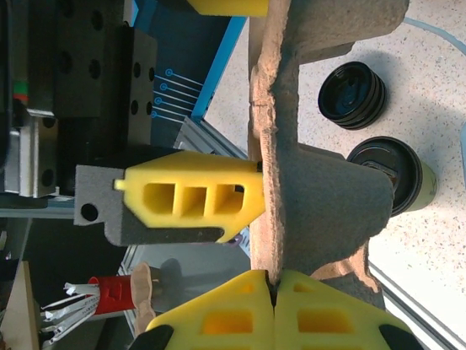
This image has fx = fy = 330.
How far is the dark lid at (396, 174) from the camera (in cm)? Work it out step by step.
Real size ≈ 7.8 cm
Opposite edges: (368, 140), (415, 198)
Size in pixels = √((415 - 368)² + (198 - 140)²) = 75 px
Depth = focal length · real size / size in pixels = 330 · 7.8 / 75 = 34.3 cm
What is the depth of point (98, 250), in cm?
223.2
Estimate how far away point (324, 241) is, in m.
0.10
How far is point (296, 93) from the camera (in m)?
0.09
